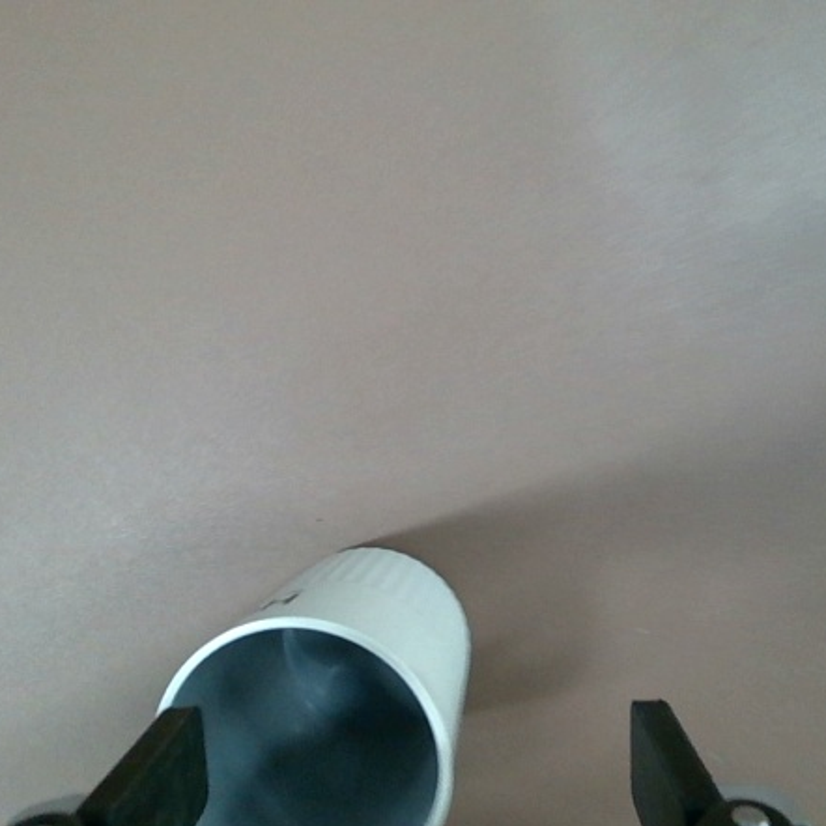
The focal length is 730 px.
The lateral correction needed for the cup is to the left.
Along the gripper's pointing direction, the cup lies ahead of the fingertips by 85 millimeters.
